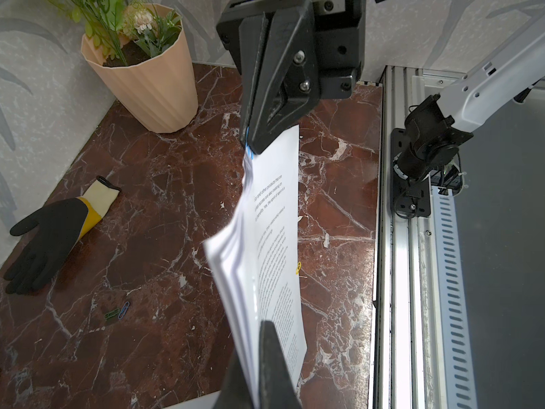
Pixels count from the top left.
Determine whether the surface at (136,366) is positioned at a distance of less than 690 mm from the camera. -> yes
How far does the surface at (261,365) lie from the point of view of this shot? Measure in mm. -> Depth: 71 mm.
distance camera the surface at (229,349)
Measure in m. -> Looks like 0.372 m.
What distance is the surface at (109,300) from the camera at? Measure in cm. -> Approximately 40.1 cm.
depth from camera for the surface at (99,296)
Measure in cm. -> Depth: 40.4 cm.
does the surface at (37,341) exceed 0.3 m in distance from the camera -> yes
